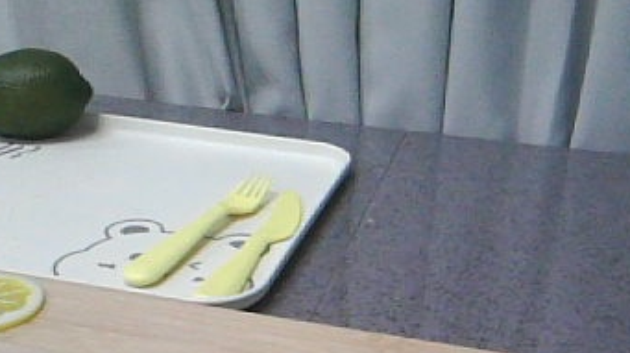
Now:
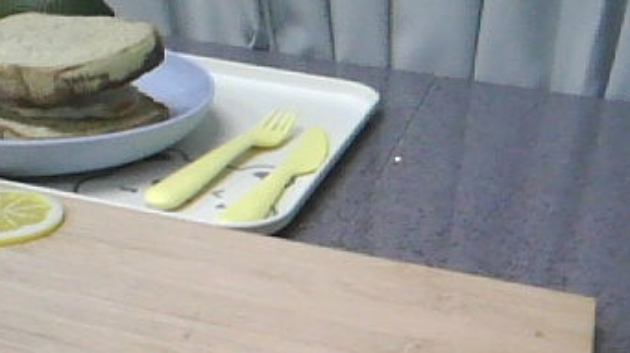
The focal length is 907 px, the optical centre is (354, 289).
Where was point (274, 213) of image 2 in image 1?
[250, 285]
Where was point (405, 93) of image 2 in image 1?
[376, 151]
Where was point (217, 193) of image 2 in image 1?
[194, 265]
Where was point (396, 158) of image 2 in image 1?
[368, 219]
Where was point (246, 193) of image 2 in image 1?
[223, 264]
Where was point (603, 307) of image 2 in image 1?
out of view
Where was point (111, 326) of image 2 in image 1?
out of view
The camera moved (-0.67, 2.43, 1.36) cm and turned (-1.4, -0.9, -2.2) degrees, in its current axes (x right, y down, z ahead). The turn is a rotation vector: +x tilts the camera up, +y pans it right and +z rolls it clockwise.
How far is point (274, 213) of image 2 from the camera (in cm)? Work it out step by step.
Same point in image 1: (250, 285)
Lens distortion: small
With the camera's turn undone = (250, 285) rotated by (1.4, 0.9, 2.2) degrees = (265, 259)
Parallax in y = 259 - 213 = 46 px
Pixels from centre = 259 - 289 = -30 px
Depth = (focal length · move down - pixels from centre · move ahead) / parallax = (907 · 2.43 - (-30) · 1.36) / 46 = (2204.01 - (-40.8)) / 46 = 2244.81 / 46 = 48.8 cm
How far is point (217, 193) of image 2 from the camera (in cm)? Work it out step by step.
Same point in image 1: (194, 265)
Lens distortion: small
With the camera's turn undone = (194, 265) rotated by (1.4, 0.9, 2.2) degrees = (210, 237)
Parallax in y = 237 - 193 = 44 px
Pixels from centre = 237 - 289 = -52 px
Depth = (focal length · move down - pixels from centre · move ahead) / parallax = (907 · 2.43 - (-52) · 1.36) / 44 = (2204.01 - (-70.72)) / 44 = 2274.73 / 44 = 51.7 cm
